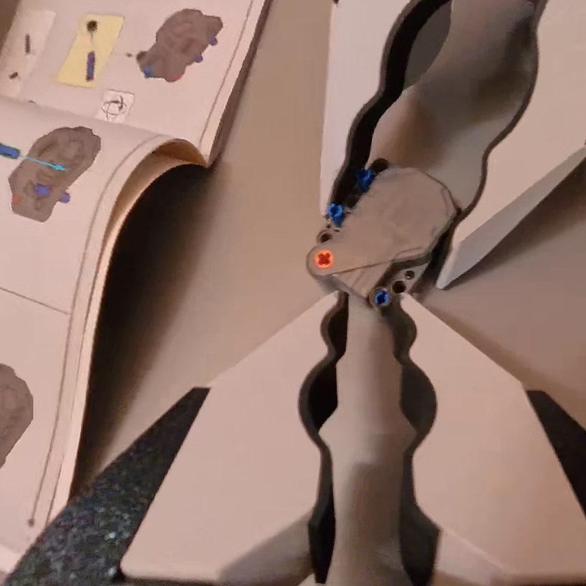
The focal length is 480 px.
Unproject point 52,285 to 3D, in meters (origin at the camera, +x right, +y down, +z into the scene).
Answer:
(-0.080, 0.000, 0.184)

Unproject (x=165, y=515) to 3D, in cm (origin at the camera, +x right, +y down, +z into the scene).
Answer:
(-1.8, 3.4, 7.1)

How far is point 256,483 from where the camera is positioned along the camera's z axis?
75 mm

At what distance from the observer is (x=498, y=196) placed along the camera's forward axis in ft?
0.448

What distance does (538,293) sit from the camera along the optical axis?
158 millimetres

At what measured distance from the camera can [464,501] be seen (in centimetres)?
6.7

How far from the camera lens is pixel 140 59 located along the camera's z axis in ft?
0.802

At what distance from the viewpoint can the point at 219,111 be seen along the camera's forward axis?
21.8cm

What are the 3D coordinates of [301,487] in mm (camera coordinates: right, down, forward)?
(2, 31, 73)

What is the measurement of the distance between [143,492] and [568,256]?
0.502 ft

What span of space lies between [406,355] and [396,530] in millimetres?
83

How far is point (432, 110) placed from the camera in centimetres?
19.3

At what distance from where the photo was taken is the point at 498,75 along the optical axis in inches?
7.40

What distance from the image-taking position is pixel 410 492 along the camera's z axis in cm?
7.0
